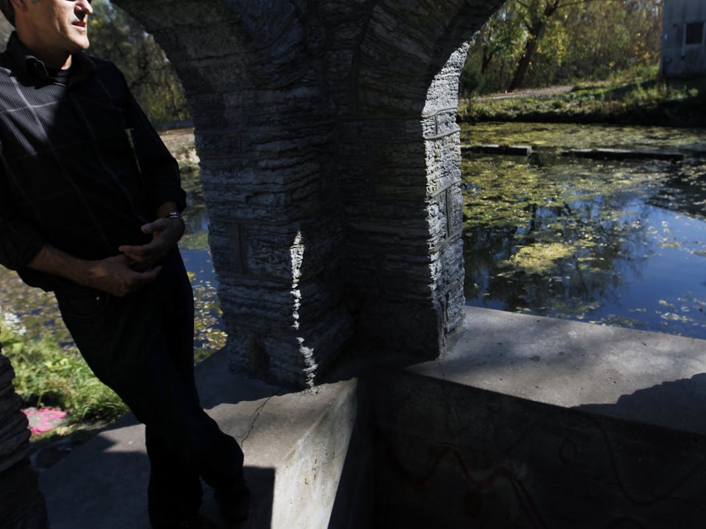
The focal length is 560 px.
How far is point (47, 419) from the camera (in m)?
3.896
